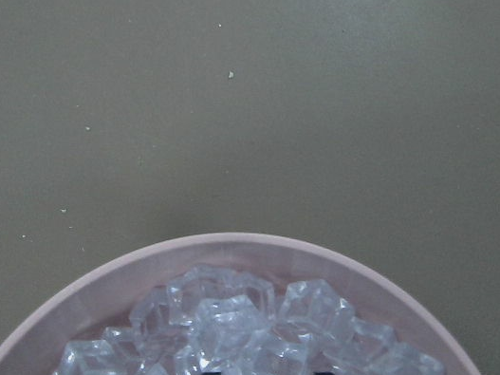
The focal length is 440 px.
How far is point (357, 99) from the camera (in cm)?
28.0
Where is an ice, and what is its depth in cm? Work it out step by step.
Pixel: (403, 366)
Opposite edges: (373, 364), (441, 364)
Apparent span = 441 - 373 = 68 px
Actual span: about 2.5 cm
Depth = focal length * actual span / apparent span = 440 * 2.5 / 68 = 16.2 cm
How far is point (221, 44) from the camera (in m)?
0.282
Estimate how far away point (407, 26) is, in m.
0.295
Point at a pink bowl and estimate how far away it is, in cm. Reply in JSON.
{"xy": [98, 301], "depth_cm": 17.8}
